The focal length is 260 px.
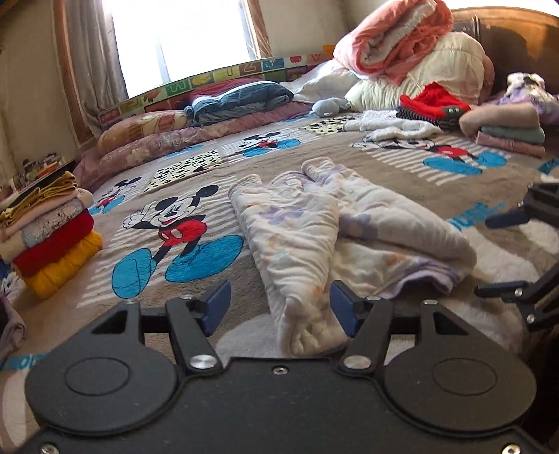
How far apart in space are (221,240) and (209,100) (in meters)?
1.195

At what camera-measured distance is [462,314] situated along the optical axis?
0.589 ft

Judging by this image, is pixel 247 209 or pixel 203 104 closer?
pixel 247 209

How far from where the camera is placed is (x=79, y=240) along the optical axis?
395 mm

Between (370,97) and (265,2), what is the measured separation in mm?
1256

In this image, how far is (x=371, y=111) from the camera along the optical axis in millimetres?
892

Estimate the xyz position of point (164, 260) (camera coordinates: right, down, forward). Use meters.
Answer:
(-0.168, 0.050, 0.349)

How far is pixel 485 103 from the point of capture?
66.7 centimetres

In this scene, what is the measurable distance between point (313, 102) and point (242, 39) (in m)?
0.901

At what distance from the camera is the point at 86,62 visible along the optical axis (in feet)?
3.637

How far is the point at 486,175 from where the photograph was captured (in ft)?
1.199

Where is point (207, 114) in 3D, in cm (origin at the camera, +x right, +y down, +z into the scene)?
(-38.4, -58.2, 124.6)

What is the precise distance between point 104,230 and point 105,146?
3.305ft

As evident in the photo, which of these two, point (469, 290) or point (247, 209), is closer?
point (469, 290)

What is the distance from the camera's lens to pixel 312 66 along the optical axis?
1.684 meters

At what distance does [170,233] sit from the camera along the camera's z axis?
0.414 m

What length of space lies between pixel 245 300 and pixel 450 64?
102.2 cm

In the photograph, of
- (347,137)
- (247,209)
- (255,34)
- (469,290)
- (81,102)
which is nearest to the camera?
(469,290)

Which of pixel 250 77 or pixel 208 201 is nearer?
pixel 208 201

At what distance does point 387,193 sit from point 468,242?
0.402 feet

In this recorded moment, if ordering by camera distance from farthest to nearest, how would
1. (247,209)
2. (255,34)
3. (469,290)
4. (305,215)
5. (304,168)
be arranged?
(255,34), (304,168), (247,209), (305,215), (469,290)

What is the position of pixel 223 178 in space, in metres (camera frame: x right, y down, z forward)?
(-0.138, -0.113, 0.609)

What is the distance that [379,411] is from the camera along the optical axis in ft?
0.145
